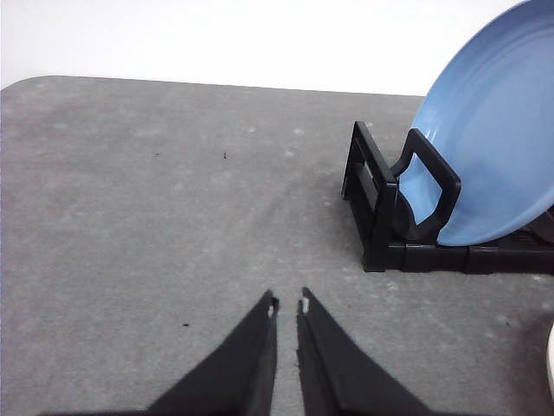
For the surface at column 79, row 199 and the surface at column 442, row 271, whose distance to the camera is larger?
The surface at column 79, row 199.
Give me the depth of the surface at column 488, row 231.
Around 0.271 m.
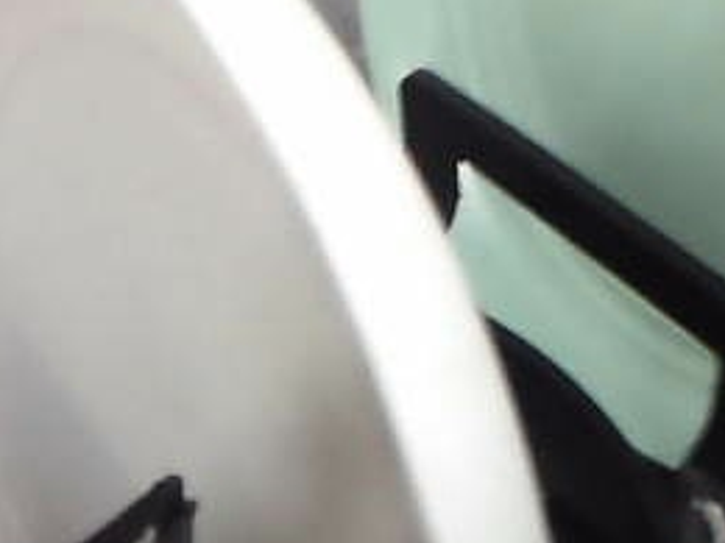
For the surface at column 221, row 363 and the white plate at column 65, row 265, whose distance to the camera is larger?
The white plate at column 65, row 265.
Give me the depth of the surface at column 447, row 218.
Around 0.300 m.
